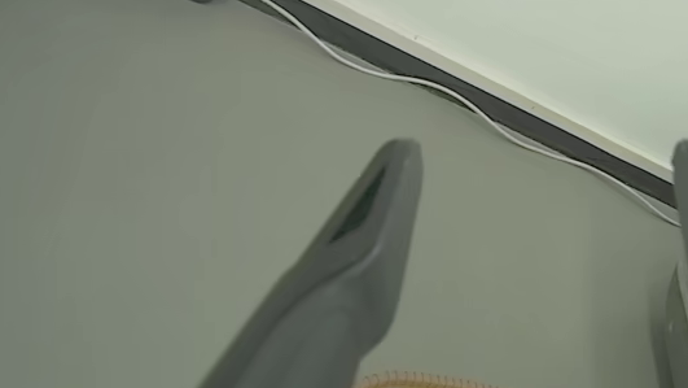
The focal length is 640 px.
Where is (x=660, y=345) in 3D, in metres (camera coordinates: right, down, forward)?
(0.400, 0.202, 0.765)

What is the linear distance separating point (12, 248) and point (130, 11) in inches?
12.63

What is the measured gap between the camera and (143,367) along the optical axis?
1.883 feet

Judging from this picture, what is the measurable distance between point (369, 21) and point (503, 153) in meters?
0.26

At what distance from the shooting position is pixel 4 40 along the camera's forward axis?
28.13 inches

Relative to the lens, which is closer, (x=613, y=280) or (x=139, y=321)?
(x=139, y=321)

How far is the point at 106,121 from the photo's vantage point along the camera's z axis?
0.70m

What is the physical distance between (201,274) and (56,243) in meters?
0.12

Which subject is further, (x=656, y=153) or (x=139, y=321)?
(x=656, y=153)

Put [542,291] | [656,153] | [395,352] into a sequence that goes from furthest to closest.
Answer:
[656,153], [542,291], [395,352]

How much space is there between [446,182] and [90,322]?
409mm

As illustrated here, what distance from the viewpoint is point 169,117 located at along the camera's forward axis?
726 mm

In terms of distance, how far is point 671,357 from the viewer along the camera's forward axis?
0.70 metres

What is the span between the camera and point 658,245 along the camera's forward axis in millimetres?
885

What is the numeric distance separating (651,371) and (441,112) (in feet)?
1.45

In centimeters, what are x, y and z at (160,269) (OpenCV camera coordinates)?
(-15.5, 6.4, 62.7)

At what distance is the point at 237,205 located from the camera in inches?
27.24

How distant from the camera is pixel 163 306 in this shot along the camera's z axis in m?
0.61

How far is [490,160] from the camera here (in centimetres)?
86.6

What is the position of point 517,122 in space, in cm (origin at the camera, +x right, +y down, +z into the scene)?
(25.0, -10.2, 90.3)

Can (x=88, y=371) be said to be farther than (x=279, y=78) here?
No

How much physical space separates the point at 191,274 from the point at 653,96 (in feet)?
2.06

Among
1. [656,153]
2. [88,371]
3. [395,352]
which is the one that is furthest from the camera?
[656,153]
